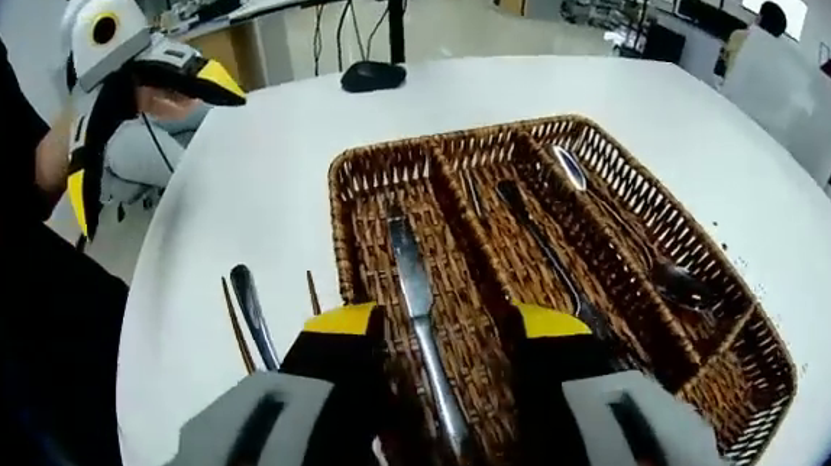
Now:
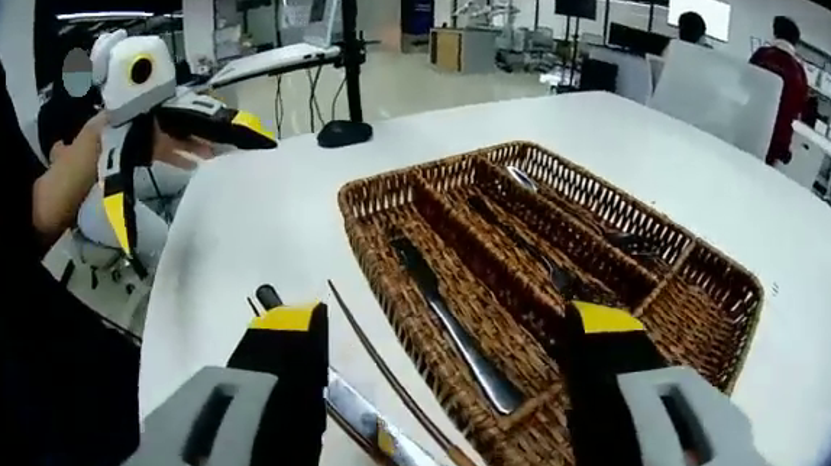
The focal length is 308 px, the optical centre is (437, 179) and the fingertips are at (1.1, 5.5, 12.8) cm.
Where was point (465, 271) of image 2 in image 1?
[471, 290]
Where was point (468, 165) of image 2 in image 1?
[506, 139]
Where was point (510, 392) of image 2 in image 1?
[478, 464]
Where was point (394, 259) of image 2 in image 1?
[387, 256]
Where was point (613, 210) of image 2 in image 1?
[671, 234]
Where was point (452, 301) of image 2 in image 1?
[443, 330]
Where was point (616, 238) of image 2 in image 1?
[665, 273]
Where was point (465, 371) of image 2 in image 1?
[437, 428]
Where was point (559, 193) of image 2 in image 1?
[612, 192]
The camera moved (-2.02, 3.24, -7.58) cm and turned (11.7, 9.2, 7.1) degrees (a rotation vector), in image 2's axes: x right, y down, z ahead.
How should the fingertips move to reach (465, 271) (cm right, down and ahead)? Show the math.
Same point in image 1: (471, 290)
Lens distortion: small
With the camera's turn undone = (471, 290) rotated by (-11.7, -9.2, -7.1) degrees = (441, 364)
Shift in y = 364 - 271 = 93 px
Pixels from centre = 364 - 179 = 185 px
Depth = (focal length * move down - pixels from centre * move ahead) / shift = (308 * 3.24 - 185 * (-7.58)) / 93 = (997.92 - (-1402.3)) / 93 = 2400.22 / 93 = 25.8 cm
Right of the camera ~ 2.4 cm
Down from the camera ~ 8.0 cm
From the fingertips = (right, down, depth) - fingertips = (2.4, 8.0, 25.8) - (1.1, 5.5, 12.8) = (1.3, 2.5, 13.0) cm
Is that point where the fingertips would close? no
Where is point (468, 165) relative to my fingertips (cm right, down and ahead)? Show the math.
Same point in image 1: (506, 139)
Lens distortion: small
With the camera's turn undone = (506, 139) rotated by (-11.7, -9.2, -7.1) degrees = (454, 197)
Shift in y = 197 - 165 = 32 px
Pixels from centre = 197 - 179 = 18 px
Depth = (focal length * move down - pixels from centre * move ahead) / shift = (308 * 3.24 - 18 * (-7.58)) / 32 = (997.92 - (-136.44)) / 32 = 1134.36 / 32 = 35.4 cm
Right of the camera = (x - centre x) * depth / focal length = (468 - 437) * 35.4 / 308 = 3.6 cm
Down from the camera = (y - centre y) * depth / focal length = (165 - 179) * 35.4 / 308 = -1.6 cm
From the fingertips = (right, down, depth) - fingertips = (3.6, -1.6, 35.4) - (1.1, 5.5, 12.8) = (2.5, -7.1, 22.6) cm
Is that point where the fingertips would close? no
